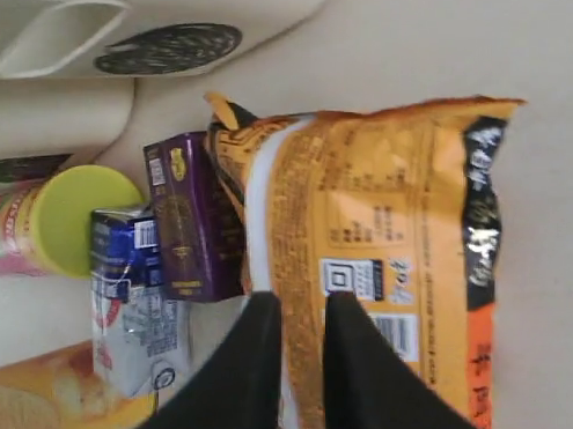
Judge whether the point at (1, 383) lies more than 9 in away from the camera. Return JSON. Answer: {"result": true}
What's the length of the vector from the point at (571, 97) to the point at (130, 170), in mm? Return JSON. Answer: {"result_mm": 284}
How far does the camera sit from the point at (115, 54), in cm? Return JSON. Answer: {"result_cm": 23.6}
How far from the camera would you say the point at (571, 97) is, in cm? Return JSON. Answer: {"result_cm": 18.0}
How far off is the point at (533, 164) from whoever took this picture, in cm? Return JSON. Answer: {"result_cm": 19.2}
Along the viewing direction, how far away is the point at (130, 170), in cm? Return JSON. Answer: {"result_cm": 38.5}
